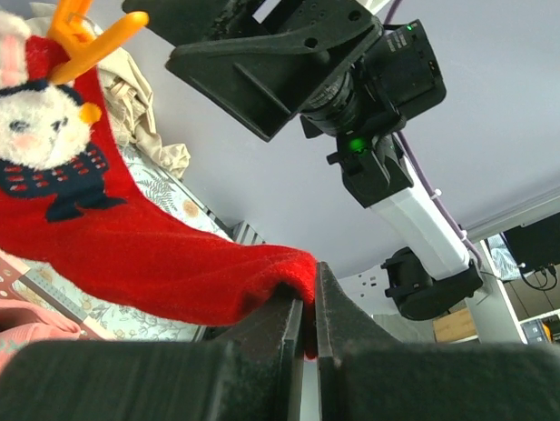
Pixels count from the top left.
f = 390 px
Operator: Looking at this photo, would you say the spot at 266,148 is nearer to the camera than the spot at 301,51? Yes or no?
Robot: No
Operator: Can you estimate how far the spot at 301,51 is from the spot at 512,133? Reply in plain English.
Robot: Just about 64.5 cm.
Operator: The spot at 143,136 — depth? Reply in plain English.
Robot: About 78.0 cm from the camera.
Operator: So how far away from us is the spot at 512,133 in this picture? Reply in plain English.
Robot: Maybe 70.3 cm.
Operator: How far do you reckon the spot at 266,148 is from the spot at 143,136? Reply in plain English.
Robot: I get 24.1 cm.
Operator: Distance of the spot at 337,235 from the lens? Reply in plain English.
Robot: 95.0 cm or so.
